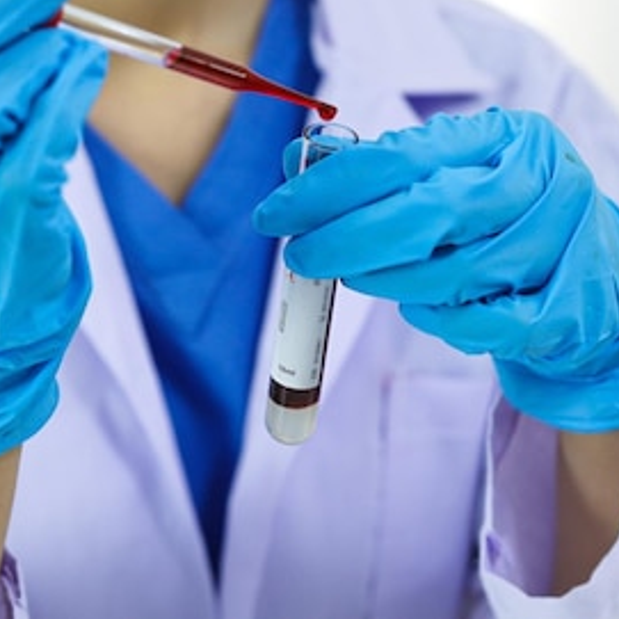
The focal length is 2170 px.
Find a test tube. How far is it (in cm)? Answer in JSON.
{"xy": [302, 320], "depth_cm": 69.6}
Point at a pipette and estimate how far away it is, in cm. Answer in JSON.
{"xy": [181, 58], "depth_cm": 64.0}
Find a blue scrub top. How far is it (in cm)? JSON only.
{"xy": [213, 254], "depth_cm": 81.4}
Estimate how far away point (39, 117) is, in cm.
61.8
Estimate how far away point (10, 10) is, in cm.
62.2
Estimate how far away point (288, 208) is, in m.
0.69
